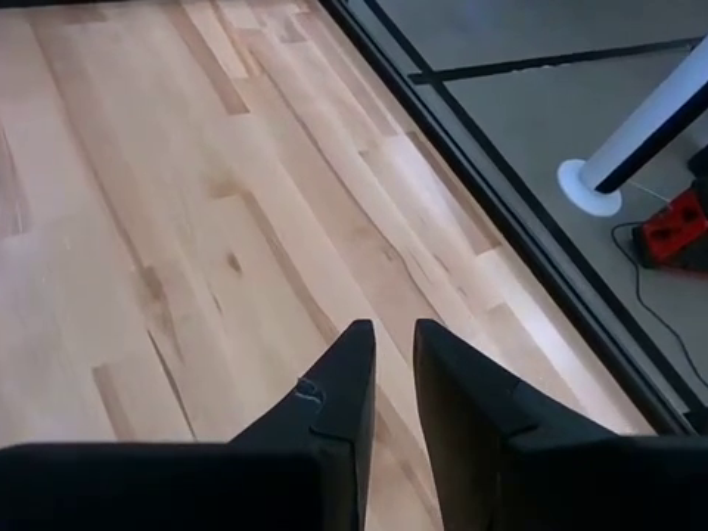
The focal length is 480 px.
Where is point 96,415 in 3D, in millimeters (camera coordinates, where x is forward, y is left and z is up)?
(325, 175, -102)

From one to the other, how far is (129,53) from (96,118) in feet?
0.34

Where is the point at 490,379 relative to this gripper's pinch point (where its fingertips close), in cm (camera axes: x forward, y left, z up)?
(-3.3, -1.0, 0.0)

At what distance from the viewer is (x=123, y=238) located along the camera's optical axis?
1.305ft

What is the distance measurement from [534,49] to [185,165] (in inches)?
100.79

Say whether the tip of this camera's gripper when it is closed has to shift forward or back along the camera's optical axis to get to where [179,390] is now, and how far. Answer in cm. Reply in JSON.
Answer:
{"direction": "forward", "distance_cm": 23.9}

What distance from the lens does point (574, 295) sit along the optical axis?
484 millimetres

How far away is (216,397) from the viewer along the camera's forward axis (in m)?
0.35

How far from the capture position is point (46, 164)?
1.357 feet

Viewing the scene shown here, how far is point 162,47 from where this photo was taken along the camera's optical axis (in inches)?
20.72

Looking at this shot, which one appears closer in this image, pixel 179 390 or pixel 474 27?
pixel 179 390

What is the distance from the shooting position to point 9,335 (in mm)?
336

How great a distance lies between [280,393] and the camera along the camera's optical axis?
1.206ft

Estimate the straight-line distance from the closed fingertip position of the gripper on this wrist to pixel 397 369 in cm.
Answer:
30.4

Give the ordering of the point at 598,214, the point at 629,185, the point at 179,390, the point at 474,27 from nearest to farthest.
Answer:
the point at 179,390, the point at 598,214, the point at 629,185, the point at 474,27

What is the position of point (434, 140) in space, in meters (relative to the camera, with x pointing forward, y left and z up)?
(0.562, -0.095, 0.147)

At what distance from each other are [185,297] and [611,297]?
1.72 m

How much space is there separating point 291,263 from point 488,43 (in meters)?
2.40

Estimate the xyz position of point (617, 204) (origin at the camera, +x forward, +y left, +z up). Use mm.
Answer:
(2004, -1115, 260)

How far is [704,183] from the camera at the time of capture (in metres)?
1.62

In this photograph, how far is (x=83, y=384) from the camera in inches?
13.13

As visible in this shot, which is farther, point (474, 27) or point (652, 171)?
point (474, 27)

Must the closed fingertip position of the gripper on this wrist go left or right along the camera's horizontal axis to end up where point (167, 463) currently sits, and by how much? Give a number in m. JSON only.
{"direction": "left", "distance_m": 0.025}

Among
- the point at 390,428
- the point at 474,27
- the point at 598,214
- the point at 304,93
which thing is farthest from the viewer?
the point at 474,27

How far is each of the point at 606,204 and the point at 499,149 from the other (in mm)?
508

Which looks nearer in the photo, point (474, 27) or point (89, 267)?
point (89, 267)

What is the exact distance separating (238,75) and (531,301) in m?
0.40
